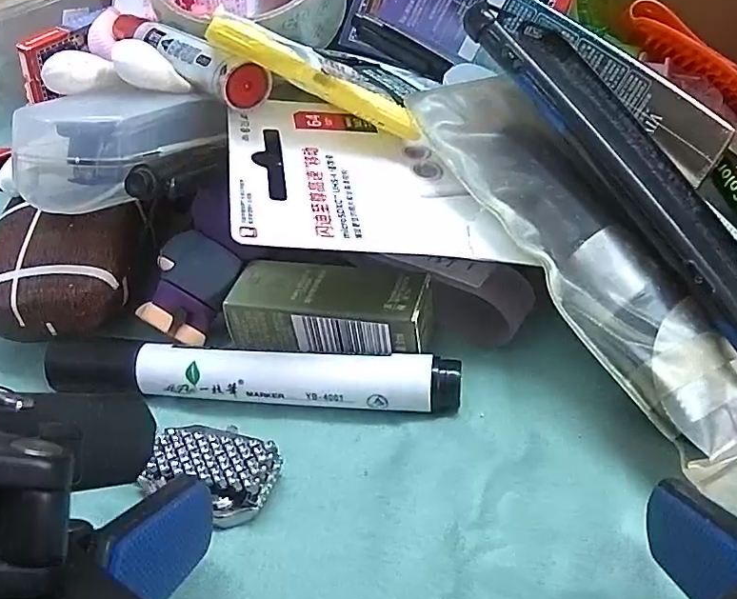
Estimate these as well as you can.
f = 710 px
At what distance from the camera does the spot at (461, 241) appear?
About 7.4 in.
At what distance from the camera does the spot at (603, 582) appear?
About 5.3 in.
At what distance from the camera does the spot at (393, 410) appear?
About 7.1 in.
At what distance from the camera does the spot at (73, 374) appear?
About 7.9 in.
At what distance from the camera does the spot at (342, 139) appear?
About 8.3 in.
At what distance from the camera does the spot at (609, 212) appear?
About 7.1 in.
